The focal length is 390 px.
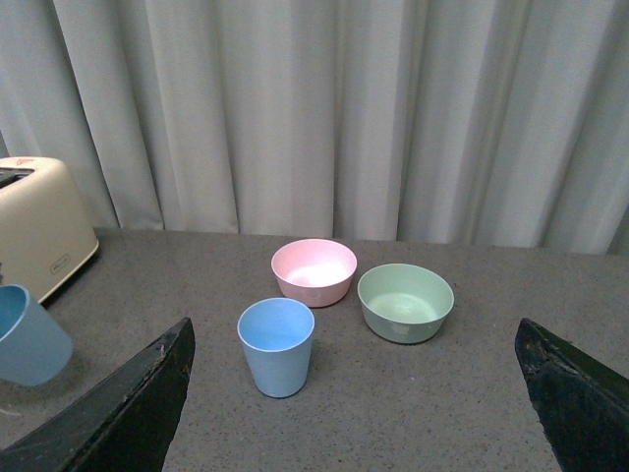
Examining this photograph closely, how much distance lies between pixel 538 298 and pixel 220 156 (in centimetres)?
52.0

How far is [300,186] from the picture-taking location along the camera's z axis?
643 millimetres

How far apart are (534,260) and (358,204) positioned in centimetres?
30.1

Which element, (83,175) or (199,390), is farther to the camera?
(83,175)

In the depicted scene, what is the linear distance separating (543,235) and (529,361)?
2.295 ft

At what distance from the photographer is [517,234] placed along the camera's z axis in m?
0.679

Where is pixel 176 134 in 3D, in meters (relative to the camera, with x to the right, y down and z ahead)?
(-0.212, -0.163, 0.598)

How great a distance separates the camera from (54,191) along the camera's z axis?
54.2 centimetres

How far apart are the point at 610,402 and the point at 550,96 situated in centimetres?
61.6

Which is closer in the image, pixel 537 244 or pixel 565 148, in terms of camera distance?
pixel 565 148

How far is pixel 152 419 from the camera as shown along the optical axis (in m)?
0.078

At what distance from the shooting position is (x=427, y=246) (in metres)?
0.678

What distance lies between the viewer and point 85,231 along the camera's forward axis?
23.89 inches

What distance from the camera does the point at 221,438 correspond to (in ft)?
1.214

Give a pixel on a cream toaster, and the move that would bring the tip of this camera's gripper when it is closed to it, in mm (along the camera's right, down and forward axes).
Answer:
[39,230], offset (-378, -36, 422)

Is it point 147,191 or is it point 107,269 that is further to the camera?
point 147,191

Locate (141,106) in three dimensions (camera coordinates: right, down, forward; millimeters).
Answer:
(-275, -212, 614)

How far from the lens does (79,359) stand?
458mm
